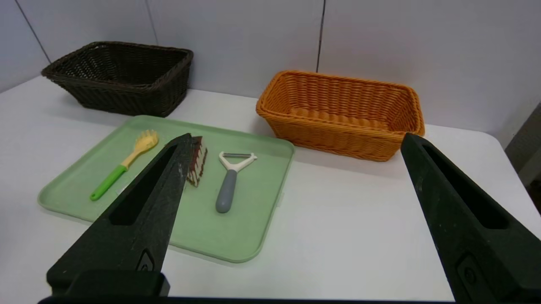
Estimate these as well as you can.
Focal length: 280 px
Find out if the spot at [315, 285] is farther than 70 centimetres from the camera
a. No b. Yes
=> a
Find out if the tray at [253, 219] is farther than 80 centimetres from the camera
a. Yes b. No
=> b
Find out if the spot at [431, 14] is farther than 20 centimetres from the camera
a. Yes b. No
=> a
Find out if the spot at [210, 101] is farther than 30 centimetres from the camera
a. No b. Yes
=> b
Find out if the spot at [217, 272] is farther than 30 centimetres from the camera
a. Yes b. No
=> a
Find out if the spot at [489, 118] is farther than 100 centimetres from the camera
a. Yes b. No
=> b
